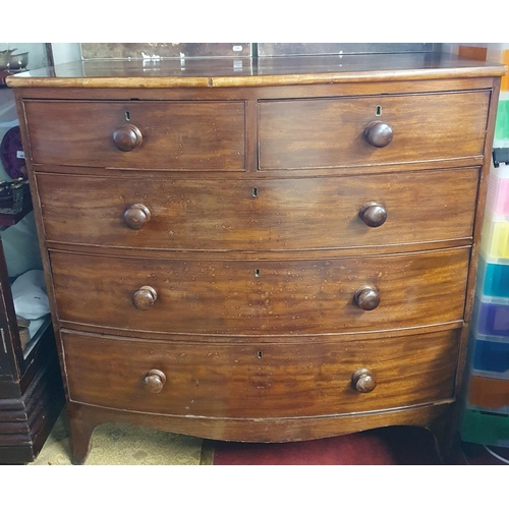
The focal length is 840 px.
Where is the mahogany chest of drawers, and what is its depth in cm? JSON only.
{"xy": [262, 241], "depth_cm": 190.9}
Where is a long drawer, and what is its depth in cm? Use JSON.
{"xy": [260, 211], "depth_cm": 188.6}
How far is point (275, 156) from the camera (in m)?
1.846
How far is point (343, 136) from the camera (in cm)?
184.3
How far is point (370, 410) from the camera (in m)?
2.072
